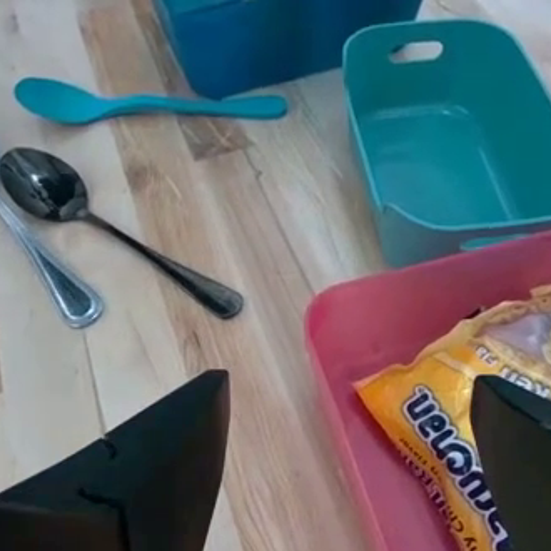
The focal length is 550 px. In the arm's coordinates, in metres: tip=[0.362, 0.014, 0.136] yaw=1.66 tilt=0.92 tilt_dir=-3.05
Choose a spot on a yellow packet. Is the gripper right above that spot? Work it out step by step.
Yellow packet: at (448, 444)
Spot straight below the gripper: (327, 530)
Offset right in the picture ≈ 0.049 m
Offset up in the picture ≈ 0.027 m
Picture right, in the arm's axes = (cos(yaw), sin(yaw)) = (cos(1.66), sin(1.66)) = (-0.089, 0.996)
Picture up, in the arm's axes = (-sin(yaw), cos(yaw)) = (-0.996, -0.089)
Move = offset right × picture right + offset up × picture up = 0.049 × (-0.089, 0.996) + 0.027 × (-0.996, -0.089) = (-0.031, 0.046) m
Goal = tip + move = (0.362, 0.014) + (-0.031, 0.046) = (0.331, 0.060) m
Distance to move = √((-0.031)² + 0.046²) = 0.055 m
Lined up (within 0.02 m)? 0.055 ≥ 0.02, so no
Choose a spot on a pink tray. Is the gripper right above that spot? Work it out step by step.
Pink tray: at (344, 359)
Spot straight below the gripper: (327, 530)
Offset right in the picture ≈ 0.009 m
Offset up in the picture ≈ 0.075 m
Picture right, in the arm's axes = (cos(yaw), sin(yaw)) = (cos(1.66), sin(1.66)) = (-0.089, 0.996)
Picture up, in the arm's axes = (-sin(yaw), cos(yaw)) = (-0.996, -0.089)
Move = offset right × picture right + offset up × picture up = 0.009 × (-0.089, 0.996) + 0.075 × (-0.996, -0.089) = (-0.076, 0.002) m
Goal = tip + move = (0.362, 0.014) + (-0.076, 0.002) = (0.286, 0.016) m
Distance to move = √((-0.076)² + 0.002²) = 0.076 m
Lined up (within 0.02 m)? 0.076 ≥ 0.02, so no
